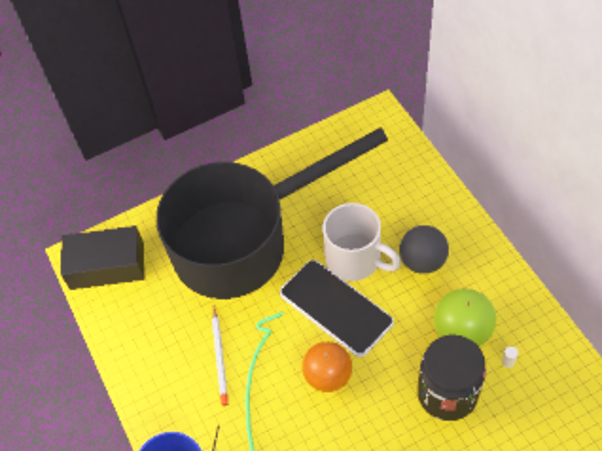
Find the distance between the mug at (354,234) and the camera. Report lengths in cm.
122.5 cm.
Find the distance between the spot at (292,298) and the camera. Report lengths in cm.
117.1 cm.
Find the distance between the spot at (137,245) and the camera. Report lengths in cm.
119.3 cm.
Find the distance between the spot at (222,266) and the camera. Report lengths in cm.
110.7 cm.
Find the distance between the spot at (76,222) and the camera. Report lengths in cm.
234.6 cm.
